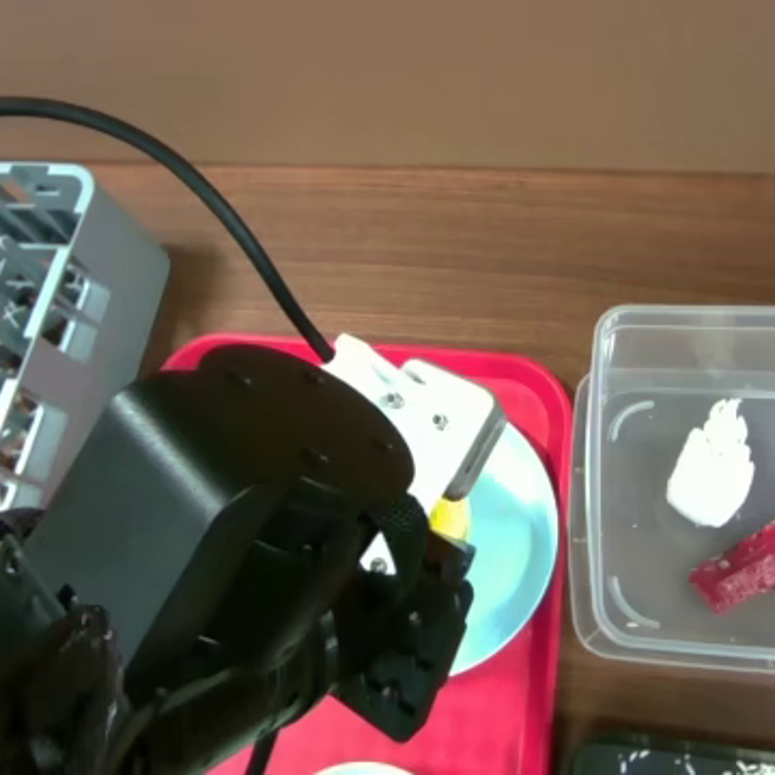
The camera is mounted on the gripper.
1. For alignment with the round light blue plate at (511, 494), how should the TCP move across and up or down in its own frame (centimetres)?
Right 3.5 centimetres, down 18.2 centimetres.
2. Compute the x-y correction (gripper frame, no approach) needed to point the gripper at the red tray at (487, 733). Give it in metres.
Right 0.018 metres, down 0.281 metres.
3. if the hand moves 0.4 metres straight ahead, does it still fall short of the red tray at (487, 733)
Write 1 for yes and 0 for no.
0
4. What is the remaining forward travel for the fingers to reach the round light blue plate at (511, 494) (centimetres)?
31.3 centimetres.
